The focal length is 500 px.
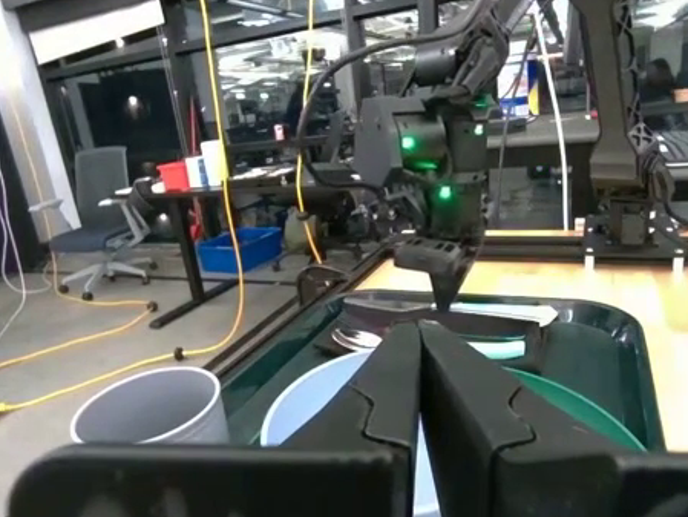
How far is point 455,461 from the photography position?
0.074 metres

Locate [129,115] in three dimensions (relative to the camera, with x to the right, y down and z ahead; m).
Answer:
(-1.866, -1.242, 4.346)

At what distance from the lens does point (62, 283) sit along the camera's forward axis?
3.842 metres

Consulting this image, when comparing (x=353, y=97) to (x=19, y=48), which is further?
(x=19, y=48)

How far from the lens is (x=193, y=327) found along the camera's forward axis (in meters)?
2.843

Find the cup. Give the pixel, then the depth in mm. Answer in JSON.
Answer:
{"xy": [155, 408], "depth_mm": 345}

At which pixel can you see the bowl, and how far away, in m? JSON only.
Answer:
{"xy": [301, 404], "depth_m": 0.328}

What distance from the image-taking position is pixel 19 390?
7.831 feet

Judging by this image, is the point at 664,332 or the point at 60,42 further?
the point at 60,42

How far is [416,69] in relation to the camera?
0.450 meters

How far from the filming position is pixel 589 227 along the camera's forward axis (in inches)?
30.02

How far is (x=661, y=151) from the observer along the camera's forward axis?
63.8 cm

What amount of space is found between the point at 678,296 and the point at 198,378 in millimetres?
541

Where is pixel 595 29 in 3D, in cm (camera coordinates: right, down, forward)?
(29.9, -27.1, 57.6)

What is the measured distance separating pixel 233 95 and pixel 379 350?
431.3 cm

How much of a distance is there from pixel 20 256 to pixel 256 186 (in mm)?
2943

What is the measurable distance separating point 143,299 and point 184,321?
24.60 inches

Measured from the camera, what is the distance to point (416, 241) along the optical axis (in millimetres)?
482

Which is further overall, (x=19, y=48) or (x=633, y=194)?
(x=19, y=48)
